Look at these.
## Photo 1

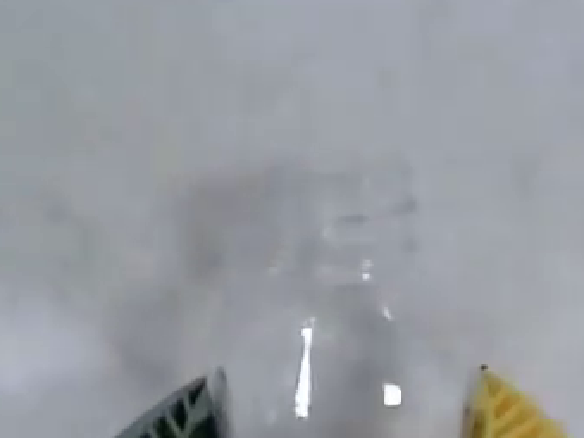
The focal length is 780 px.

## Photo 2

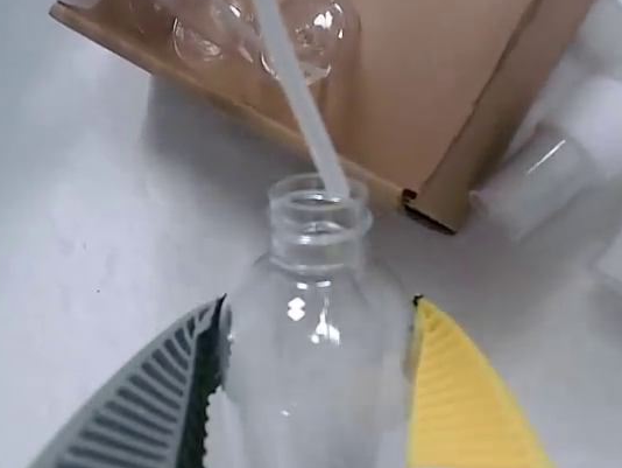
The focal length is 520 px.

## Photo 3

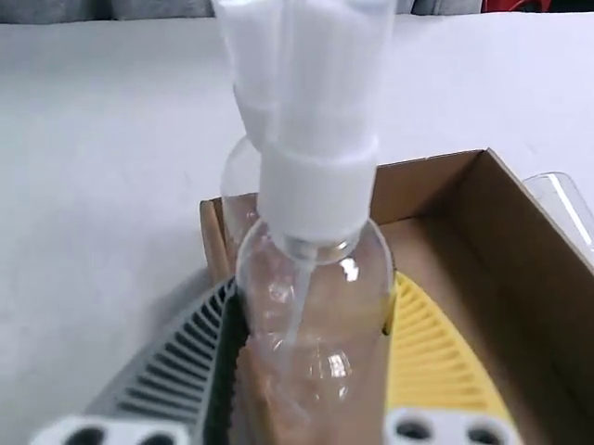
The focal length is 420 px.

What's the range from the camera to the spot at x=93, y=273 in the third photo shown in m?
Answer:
Approximately 0.23 meters.
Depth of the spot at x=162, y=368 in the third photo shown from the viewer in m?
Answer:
Estimated at 0.09 meters.
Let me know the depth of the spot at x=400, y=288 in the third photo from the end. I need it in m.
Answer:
It's about 0.14 meters away.
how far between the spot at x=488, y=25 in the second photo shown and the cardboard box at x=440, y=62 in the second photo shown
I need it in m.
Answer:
It's about 0.02 meters.
